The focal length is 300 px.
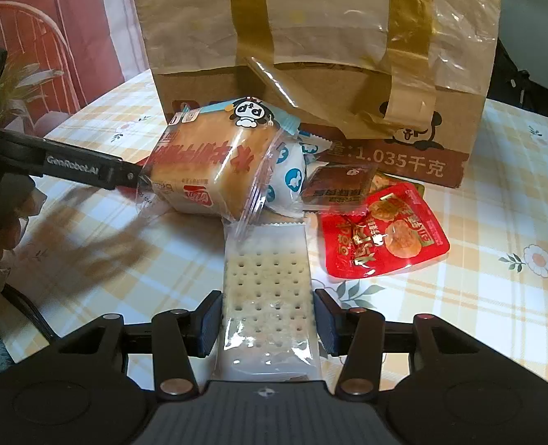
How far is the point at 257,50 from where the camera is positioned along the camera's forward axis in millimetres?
202

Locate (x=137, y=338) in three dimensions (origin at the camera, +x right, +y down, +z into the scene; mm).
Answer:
(-41, 35, 81)

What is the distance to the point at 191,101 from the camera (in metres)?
0.26

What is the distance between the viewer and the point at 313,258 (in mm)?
188

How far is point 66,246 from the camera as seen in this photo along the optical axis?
0.717ft

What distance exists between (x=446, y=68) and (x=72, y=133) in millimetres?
491

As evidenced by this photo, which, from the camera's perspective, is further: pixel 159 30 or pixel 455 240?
pixel 159 30

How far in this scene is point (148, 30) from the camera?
21.9 cm

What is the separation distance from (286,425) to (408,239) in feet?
0.52

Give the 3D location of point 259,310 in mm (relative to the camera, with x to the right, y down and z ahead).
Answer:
(-6, 38, 131)

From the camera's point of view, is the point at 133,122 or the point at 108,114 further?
the point at 108,114

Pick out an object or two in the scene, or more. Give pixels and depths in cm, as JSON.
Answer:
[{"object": "long white cracker packet", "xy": [266, 276], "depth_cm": 14.4}, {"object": "cake", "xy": [212, 165], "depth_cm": 17.7}, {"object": "white-and-blue packet", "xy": [290, 177], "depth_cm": 20.8}, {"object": "brown sachet", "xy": [338, 190], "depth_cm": 20.7}, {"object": "tall cardboard box", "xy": [311, 54], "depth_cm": 19.0}]

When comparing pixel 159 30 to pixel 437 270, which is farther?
pixel 159 30

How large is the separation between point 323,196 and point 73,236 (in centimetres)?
21.0

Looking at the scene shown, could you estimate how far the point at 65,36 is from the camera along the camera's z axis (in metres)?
0.41

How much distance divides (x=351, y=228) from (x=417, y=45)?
12.8 centimetres

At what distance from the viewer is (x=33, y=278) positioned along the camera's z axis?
19.6cm

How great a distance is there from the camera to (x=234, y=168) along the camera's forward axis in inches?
6.88
